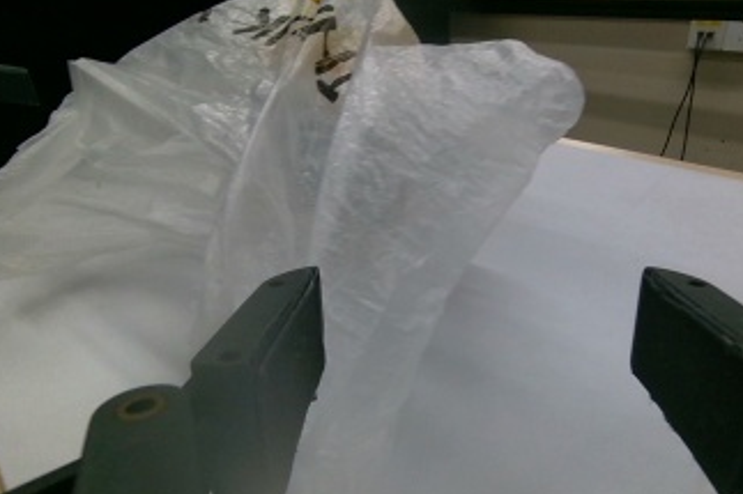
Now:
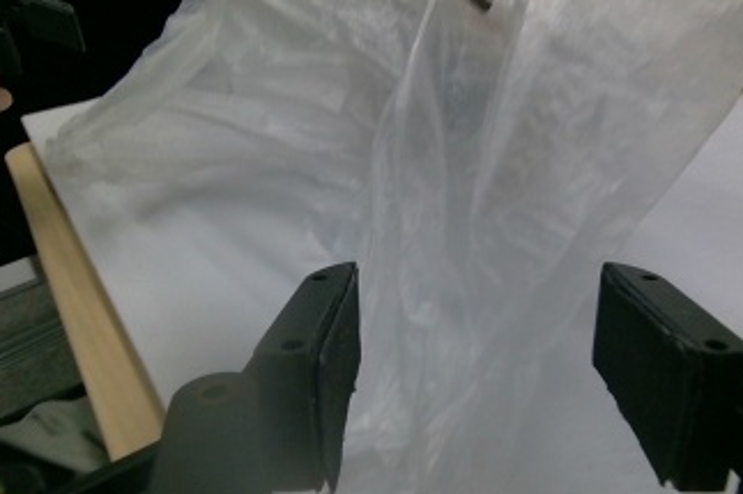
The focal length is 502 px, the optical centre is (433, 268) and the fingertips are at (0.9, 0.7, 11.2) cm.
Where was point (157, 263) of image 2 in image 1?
[33, 360]
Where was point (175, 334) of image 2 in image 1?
[44, 437]
